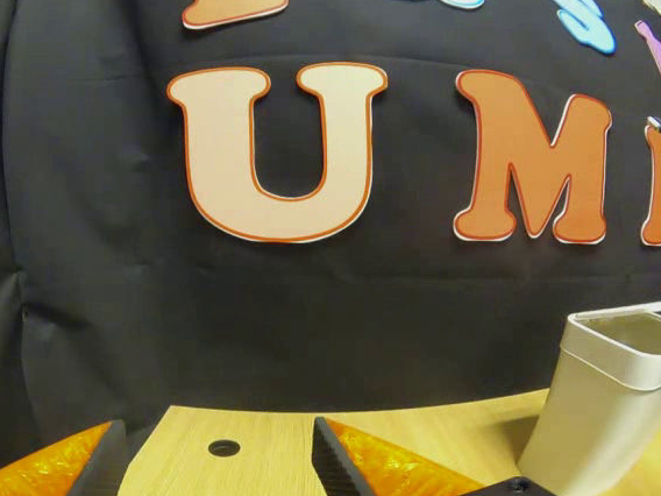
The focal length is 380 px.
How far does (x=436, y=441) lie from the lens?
2.046ft

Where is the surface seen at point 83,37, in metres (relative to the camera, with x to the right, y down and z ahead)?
(-0.366, -0.413, 0.423)

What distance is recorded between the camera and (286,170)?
54.5 cm

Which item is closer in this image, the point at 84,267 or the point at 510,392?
the point at 84,267

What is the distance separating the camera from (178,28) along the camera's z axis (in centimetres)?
47.1

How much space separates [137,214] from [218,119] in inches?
8.66

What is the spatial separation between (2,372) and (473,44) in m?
0.95

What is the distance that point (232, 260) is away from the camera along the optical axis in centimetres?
58.0

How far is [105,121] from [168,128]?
0.342ft

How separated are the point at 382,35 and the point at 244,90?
244mm

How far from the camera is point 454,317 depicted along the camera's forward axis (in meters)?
0.64

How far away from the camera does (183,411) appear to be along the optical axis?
0.66 m

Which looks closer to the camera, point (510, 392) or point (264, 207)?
point (264, 207)

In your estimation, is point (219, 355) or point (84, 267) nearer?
point (84, 267)

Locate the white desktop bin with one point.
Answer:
(605, 408)

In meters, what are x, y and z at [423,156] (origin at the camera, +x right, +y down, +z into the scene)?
(0.150, -0.156, 0.552)

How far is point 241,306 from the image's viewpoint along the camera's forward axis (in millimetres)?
604

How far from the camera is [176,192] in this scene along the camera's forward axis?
1.809 ft
